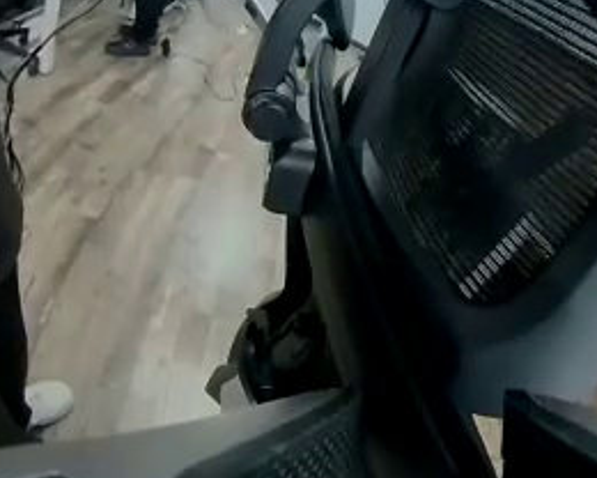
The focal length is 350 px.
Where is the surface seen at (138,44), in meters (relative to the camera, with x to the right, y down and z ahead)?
(-1.081, -1.173, 2.132)

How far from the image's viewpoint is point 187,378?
105.8 centimetres

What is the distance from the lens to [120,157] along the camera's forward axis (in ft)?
5.090

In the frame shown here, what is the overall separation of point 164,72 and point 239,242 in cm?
135.2

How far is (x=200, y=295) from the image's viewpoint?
1.259 m

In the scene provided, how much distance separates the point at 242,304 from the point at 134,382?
1.423 ft

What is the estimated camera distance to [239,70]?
98.87 inches

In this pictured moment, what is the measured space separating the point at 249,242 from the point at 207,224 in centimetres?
18.0

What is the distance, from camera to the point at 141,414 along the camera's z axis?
949 mm

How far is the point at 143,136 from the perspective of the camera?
1691 mm

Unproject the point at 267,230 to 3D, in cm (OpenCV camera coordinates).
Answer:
(-13.3, -3.4, 156.4)

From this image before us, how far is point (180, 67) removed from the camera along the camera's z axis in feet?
7.335

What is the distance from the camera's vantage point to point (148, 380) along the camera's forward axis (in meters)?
1.018

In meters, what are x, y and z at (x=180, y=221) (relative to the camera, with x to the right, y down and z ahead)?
(-0.465, -0.064, 1.443)

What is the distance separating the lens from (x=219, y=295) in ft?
4.210
